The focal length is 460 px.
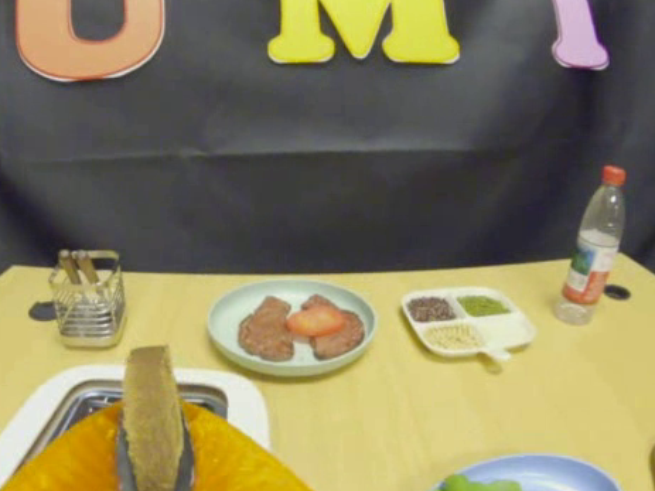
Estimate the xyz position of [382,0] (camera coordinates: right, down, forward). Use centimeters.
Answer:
(13.7, -48.7, 71.1)

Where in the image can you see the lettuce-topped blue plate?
(584, 490)

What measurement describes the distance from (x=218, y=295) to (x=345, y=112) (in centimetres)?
41.4

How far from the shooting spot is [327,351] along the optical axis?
0.507 m

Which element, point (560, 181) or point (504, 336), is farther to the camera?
point (560, 181)

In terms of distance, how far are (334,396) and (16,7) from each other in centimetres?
87.5

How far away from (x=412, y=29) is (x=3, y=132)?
786 mm

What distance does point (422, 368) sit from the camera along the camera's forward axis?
50.5 cm

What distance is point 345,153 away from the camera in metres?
0.791

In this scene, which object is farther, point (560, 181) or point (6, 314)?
point (560, 181)

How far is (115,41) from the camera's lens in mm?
646

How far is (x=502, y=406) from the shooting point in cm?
43.1

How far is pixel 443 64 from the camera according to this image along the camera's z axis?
76.8 cm

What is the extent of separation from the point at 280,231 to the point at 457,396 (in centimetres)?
48.6

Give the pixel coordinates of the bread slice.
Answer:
(152, 412)

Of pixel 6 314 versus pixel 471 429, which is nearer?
pixel 471 429

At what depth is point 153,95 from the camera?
2.280 feet

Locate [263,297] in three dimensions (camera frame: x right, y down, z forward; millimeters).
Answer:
(-85, 83, 624)

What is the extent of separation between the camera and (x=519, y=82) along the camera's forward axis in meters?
0.798
